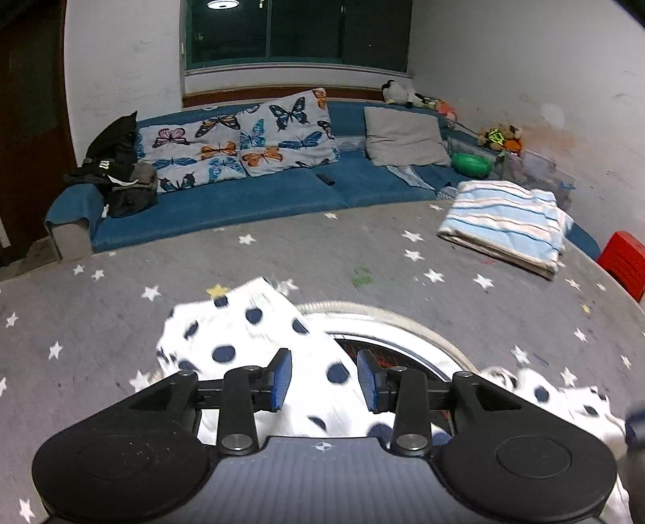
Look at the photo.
**From where the camera is, is the folded blue-and-white striped cloth at (508,225) the more distant one compared to the blue floor sofa at (250,197)?**
no

**Estimate the distance between the camera and the point at (200,496).**
43 millimetres

**Depth reading at the point at (343,263)?**
358 millimetres

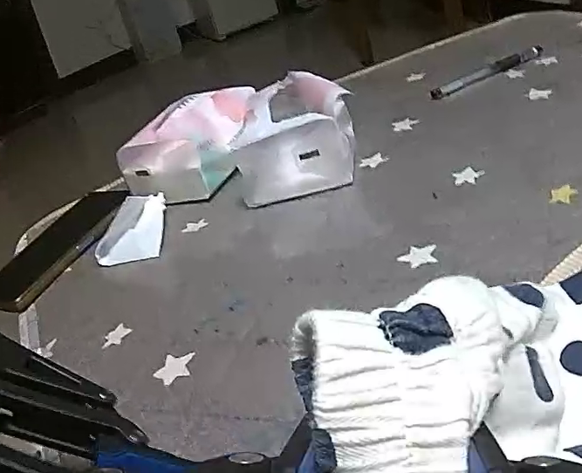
**From where the camera is, is the phone at (52,264) the more distant one compared to the point at (7,206)?**
no

**Estimate the distance between the camera and the pen at (484,72).**
605 millimetres

**Depth reading at the point at (153,90)?**
3793 millimetres

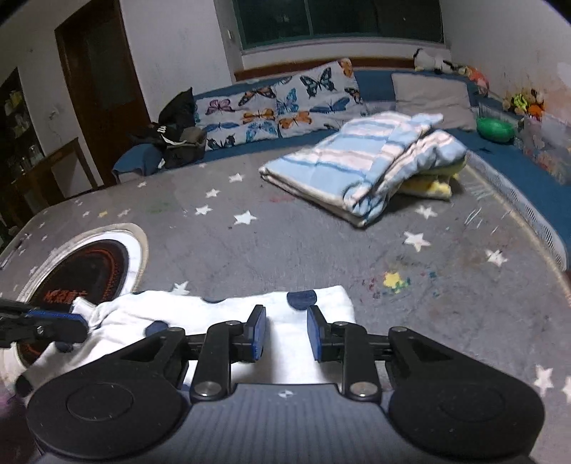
**From where the camera is, is the folded blue-striped blanket at (360,168) the more distant one compared to the point at (177,44)?**
no

**Estimate the distance between the camera and the point at (147,232).**
332 millimetres

**Depth reading at the point at (192,215)?**
339 millimetres

